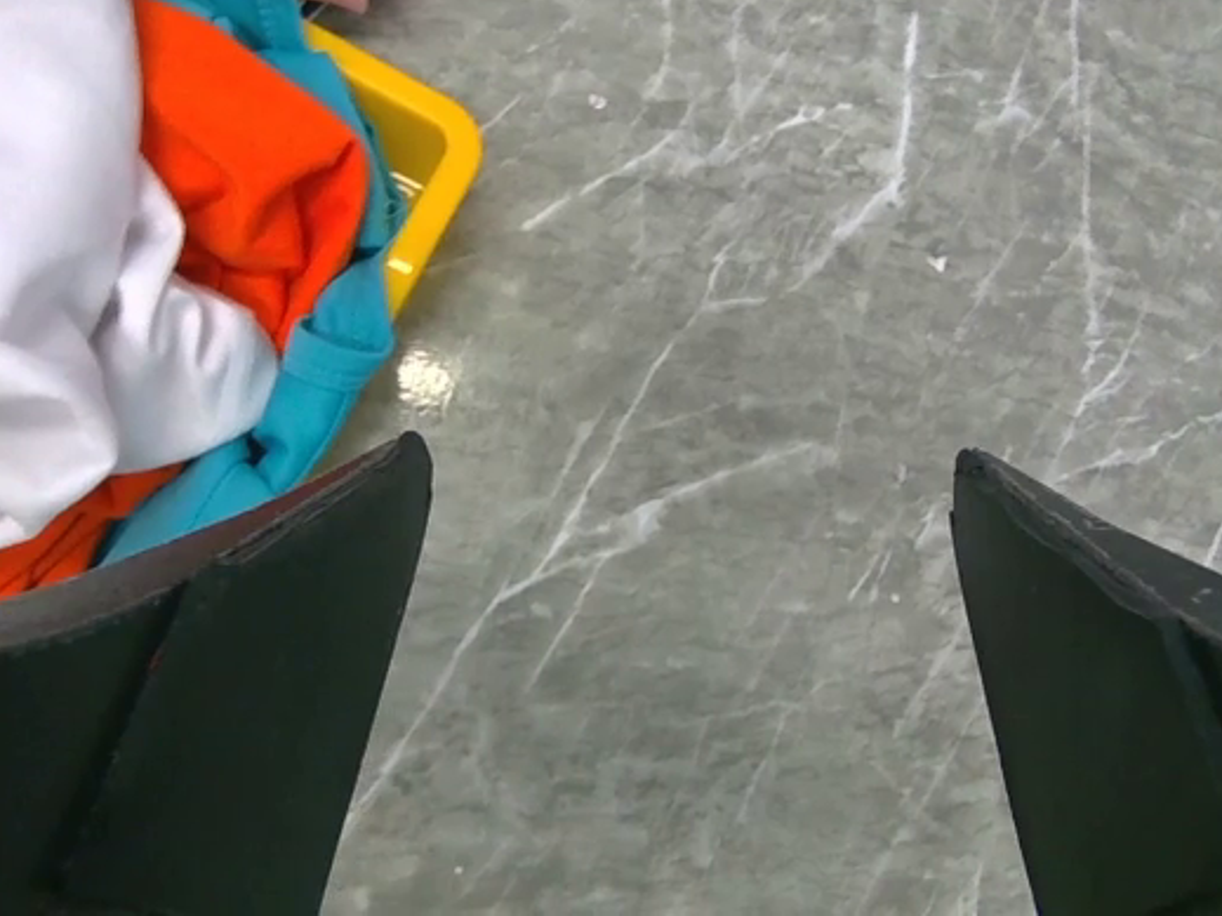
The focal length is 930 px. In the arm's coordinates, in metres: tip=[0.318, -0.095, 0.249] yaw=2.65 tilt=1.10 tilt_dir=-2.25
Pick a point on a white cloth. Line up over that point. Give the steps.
White cloth: at (111, 368)
Going straight down, the gripper lands at: (507, 500)
Gap right in the picture ≈ -0.119 m
Gap up in the picture ≈ 0.030 m
Picture right, in the arm's axes = (cos(yaw), sin(yaw)) = (cos(2.65), sin(2.65)) = (-0.882, 0.472)
Picture up, in the arm's axes = (-sin(yaw), cos(yaw)) = (-0.472, -0.882)
Move = gap right × picture right + gap up × picture up = -0.119 × (-0.882, 0.472) + 0.030 × (-0.472, -0.882) = (0.091, -0.083) m
Target = tip + move = (0.318, -0.095) + (0.091, -0.083) = (0.409, -0.178) m
Length of the move = √(0.091² + (-0.083)²) = 0.123 m
Lined up already (within 0.02 m)? 0.123 ≥ 0.02, so no
